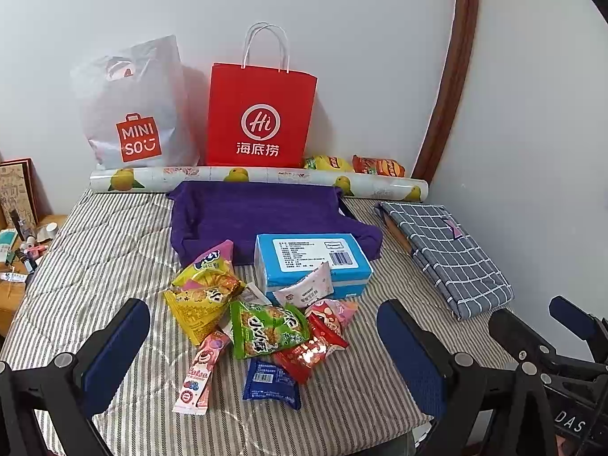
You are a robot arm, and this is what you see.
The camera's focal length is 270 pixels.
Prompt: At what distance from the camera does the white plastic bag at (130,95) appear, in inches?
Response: Approximately 17.4 inches

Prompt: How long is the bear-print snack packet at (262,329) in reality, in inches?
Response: Approximately 3.1 inches

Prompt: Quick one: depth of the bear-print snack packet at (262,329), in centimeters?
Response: Approximately 26.0 centimeters

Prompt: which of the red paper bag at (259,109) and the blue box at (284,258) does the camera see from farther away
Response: The red paper bag

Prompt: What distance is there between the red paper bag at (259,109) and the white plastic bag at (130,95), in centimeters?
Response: Approximately 26.7 centimeters

